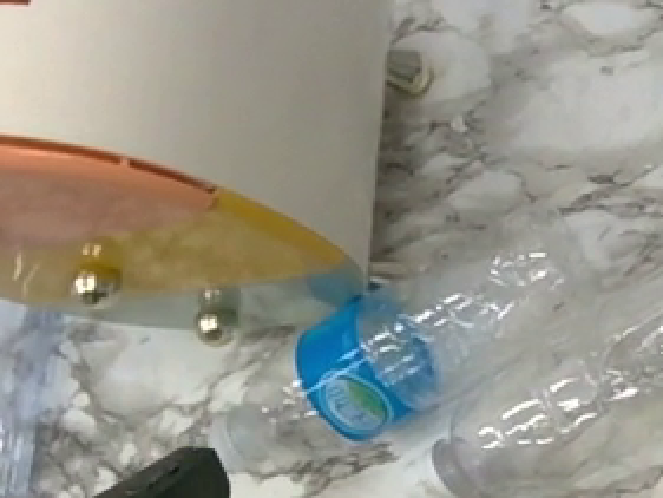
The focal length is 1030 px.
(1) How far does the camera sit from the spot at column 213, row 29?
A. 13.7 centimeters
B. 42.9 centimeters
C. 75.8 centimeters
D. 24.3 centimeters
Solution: B
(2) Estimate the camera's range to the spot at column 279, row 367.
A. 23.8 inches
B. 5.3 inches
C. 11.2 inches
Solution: A
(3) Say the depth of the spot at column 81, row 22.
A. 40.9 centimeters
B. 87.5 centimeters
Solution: A
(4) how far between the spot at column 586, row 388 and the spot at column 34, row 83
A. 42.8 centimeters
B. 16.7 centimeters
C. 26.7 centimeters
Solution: C
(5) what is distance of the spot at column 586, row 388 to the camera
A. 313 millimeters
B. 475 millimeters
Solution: B
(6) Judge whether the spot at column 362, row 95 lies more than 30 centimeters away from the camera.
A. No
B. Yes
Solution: B
